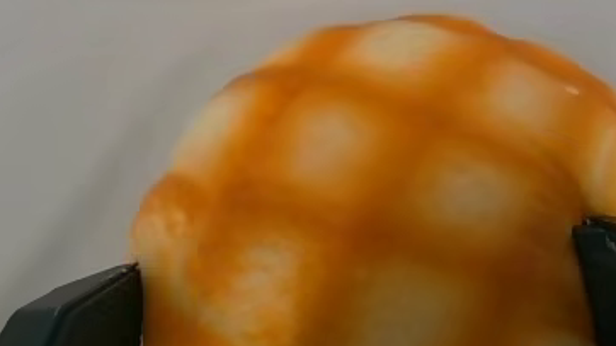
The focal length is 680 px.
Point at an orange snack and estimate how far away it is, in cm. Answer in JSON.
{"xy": [400, 282], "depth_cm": 8.1}
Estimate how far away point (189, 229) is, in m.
0.092
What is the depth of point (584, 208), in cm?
9.1
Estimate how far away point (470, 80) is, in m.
0.097
